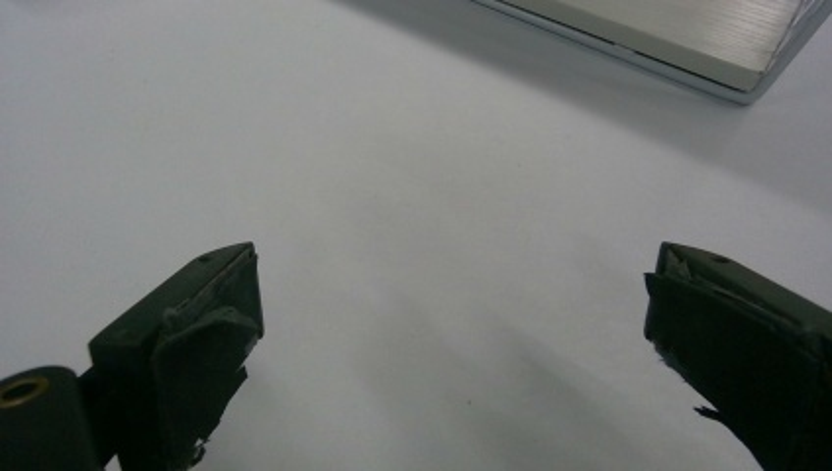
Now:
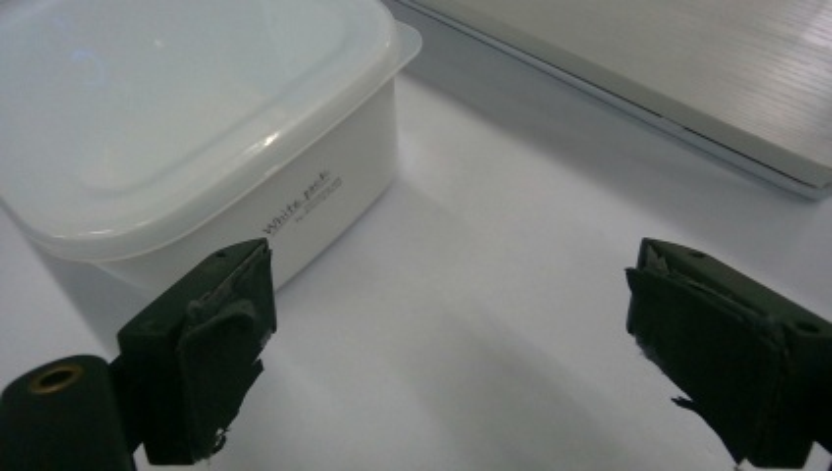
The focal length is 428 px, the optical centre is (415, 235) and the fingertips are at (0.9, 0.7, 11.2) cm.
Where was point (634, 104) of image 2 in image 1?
[591, 35]
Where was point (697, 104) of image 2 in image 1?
[654, 31]
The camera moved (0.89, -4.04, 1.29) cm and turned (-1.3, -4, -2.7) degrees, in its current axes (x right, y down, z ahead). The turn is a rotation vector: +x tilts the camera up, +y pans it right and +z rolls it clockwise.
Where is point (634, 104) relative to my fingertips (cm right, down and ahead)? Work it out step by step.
In image 1: (591, 35)
Lens distortion: small
With the camera's turn undone = (591, 35) rotated by (1.3, 4, 2.7) degrees = (639, 26)
Disparity in y = 26 - 104 = -78 px
Pixels from centre = 26 - 235 = -209 px
Depth = (focal length · move down - pixels from centre · move ahead) / disparity = (428 · (-4.04) - (-209) · 1.29) / (-78) = (-1729.12 - (-269.61)) / (-78) = -1459.51 / (-78) = 18.7 cm
Right of the camera = (x - centre x) · depth / focal length = (634 - 415) · 18.7 / 428 = 9.6 cm
Down from the camera = (y - centre y) · depth / focal length = (104 - 235) · 18.7 / 428 = -5.7 cm
From the fingertips = (right, down, depth) - fingertips = (9.6, -5.7, 18.7) - (0.9, 0.7, 11.2) = (8.7, -6.4, 7.5) cm
If I closed now, would that point be between the fingertips? no
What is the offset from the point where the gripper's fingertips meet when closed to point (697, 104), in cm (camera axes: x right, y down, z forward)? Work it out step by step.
In image 1: (654, 31)
Lens distortion: small
With the camera's turn undone = (654, 31) rotated by (1.3, 4, 2.7) degrees = (708, 22)
Disparity in y = 22 - 104 = -82 px
Pixels from centre = 22 - 235 = -213 px
Depth = (focal length · move down - pixels from centre · move ahead) / disparity = (428 · (-4.04) - (-213) · 1.29) / (-82) = (-1729.12 - (-274.77)) / (-82) = -1454.35 / (-82) = 17.7 cm
Right of the camera ≈ 11.8 cm
Down from the camera ≈ -5.5 cm
From the fingertips = (right, down, depth) - fingertips = (11.8, -5.5, 17.7) - (0.9, 0.7, 11.2) = (10.9, -6.2, 6.5) cm
If I closed now, would that point be between the fingertips? no
